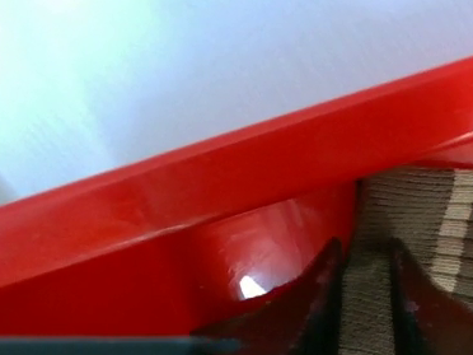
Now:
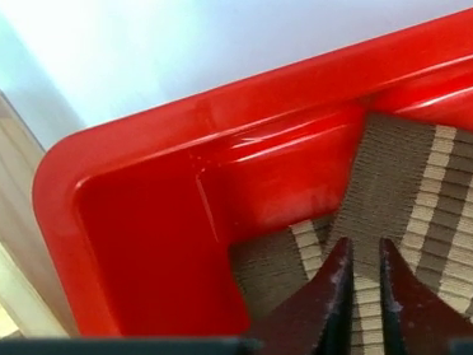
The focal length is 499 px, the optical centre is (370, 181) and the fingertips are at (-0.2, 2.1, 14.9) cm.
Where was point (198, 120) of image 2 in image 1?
[123, 212]
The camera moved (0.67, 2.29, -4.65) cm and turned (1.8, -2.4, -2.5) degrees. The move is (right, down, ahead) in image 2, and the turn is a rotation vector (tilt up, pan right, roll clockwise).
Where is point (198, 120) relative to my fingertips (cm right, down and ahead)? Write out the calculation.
Same point in image 1: (123, 212)
Lens distortion: small
Without the rotation = (123, 212) rotated by (-1.8, 2.4, 2.5) degrees = (147, 217)
Disparity in y = 217 - 120 = 97 px
Pixels from centre = 217 - 181 = 36 px
Depth = (focal length × move down - pixels from centre × move ahead) / disparity = (499 × 2.29 - 36 × (-4.65)) / 97 = (1142.71 - (-167.4)) / 97 = 1310.11 / 97 = 13.5 cm
Right of the camera = (x - centre x) × depth / focal length = (198 - 370) × 13.5 / 499 = -4.7 cm
Down from the camera = (y - centre y) × depth / focal length = (120 - 181) × 13.5 / 499 = -1.7 cm
Offset = (right, down, depth) - fingertips = (-4.7, -1.7, 13.5) - (-0.2, 2.1, 14.9) = (-4.5, -3.8, -1.4) cm
Between the fingers? no
